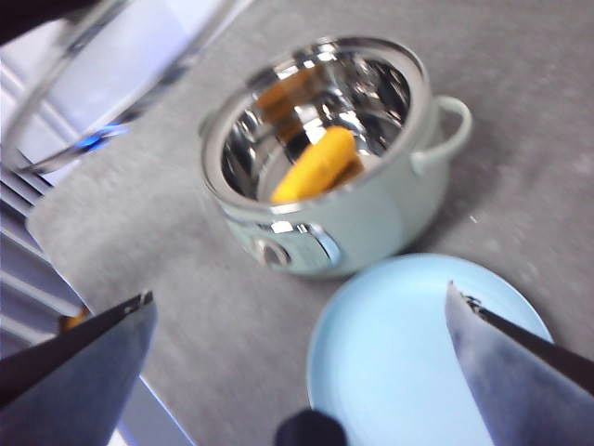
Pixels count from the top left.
- What distance is the plate at 408,362 from the robot's fingertips, in centimeters? Reply in plain English.
- 27.2cm from the fingertips.
- What distance is the corn at 315,166 from the robot's fingertips, in centimeters? Reply in plain English.
- 31.7cm from the fingertips.
